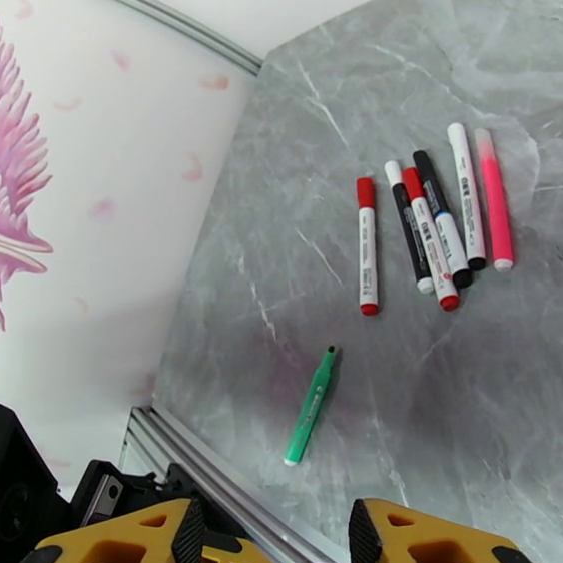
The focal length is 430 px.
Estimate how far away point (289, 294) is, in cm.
48.3
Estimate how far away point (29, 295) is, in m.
0.623
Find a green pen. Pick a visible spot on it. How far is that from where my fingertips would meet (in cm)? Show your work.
Where the fingertips would meet: at (283, 516), depth: about 9.0 cm
Green pen: at (311, 407), depth: about 39.3 cm
Forward = object depth - fingertip depth = 39.3 - 9.0 = 30.3 cm
Right of the fingertips: about 3.3 cm
Down from the fingertips: about 4.6 cm
Distance = sqrt(forward^2 + right^2 + down^2) = sqrt(30.3^2 + 3.3^2 + 4.6^2) = 30.8 cm
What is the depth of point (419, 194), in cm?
35.3
